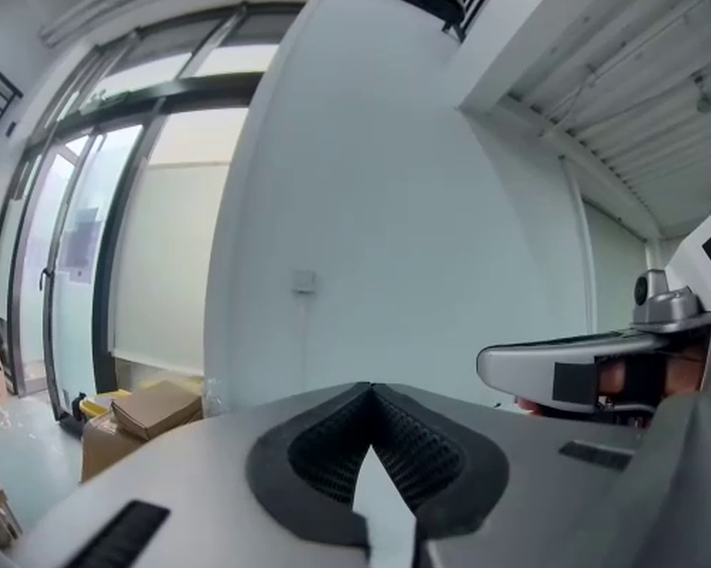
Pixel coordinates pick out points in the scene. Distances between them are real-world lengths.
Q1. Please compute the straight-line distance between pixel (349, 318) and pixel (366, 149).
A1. ~75.9 centimetres

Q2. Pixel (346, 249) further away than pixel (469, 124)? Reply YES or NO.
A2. NO

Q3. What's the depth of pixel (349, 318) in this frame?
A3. ~80.9 centimetres

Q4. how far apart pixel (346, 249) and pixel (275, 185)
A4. ~39.9 centimetres

